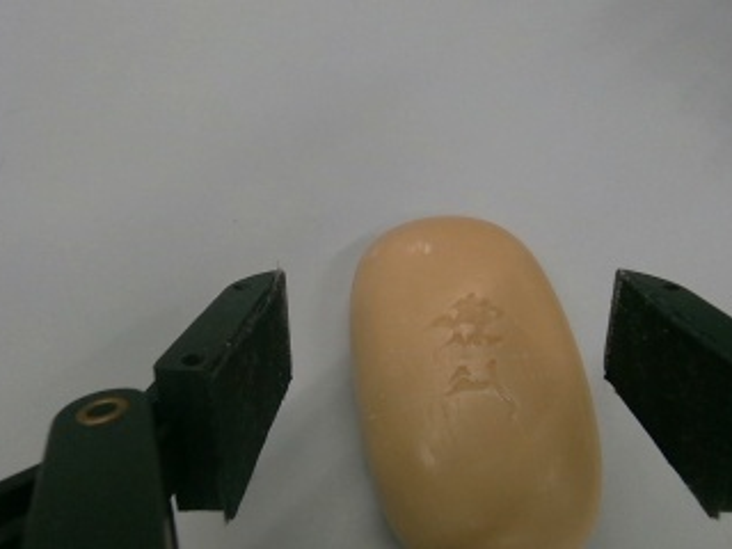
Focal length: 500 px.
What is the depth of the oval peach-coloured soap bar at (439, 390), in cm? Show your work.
Actual span ≈ 5.5 cm
Edge pixels: (358, 401), (583, 373)
Span in pixels = √((583 − 358)² + (401 − 373)²) = 227 px
Depth = focal length × actual span / span in pixels = 500 × 5.5 / 227 = 12.1 cm
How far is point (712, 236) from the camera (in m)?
0.168
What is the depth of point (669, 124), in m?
0.191
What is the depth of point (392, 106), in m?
0.187
